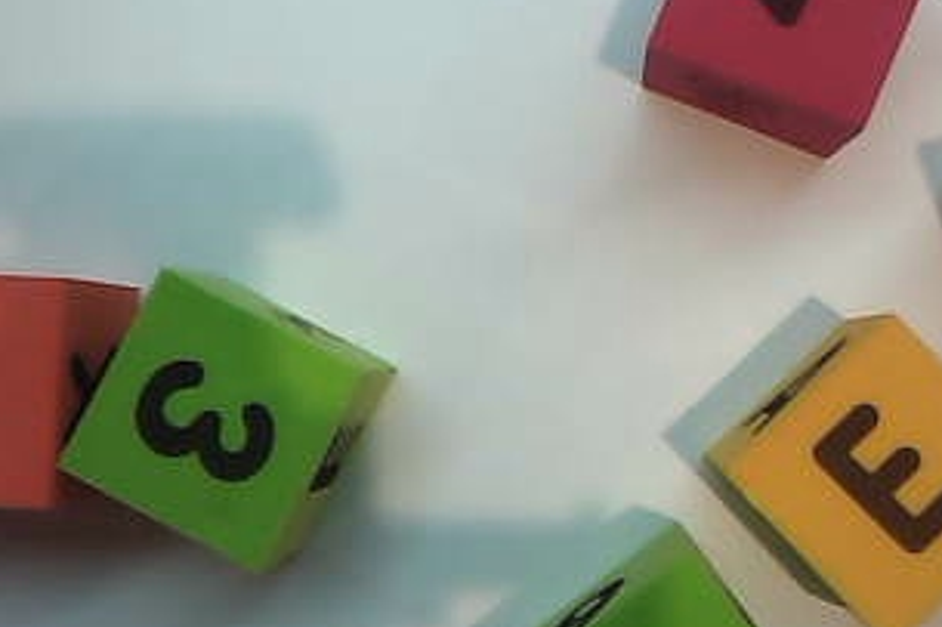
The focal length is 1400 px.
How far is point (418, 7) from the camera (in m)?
0.360
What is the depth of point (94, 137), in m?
0.364
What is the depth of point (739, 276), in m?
0.349
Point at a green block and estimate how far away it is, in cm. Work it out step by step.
Pixel: (223, 415)
Endpoints: (169, 523), (281, 310)
Span in the image = sqrt((281 - 169)^2 + (523 - 310)^2) = 241 px
Real span ≈ 5.2 cm
Distance = focal length * real span / span in the image = 1400 * 5.2 / 241 = 30.2 cm
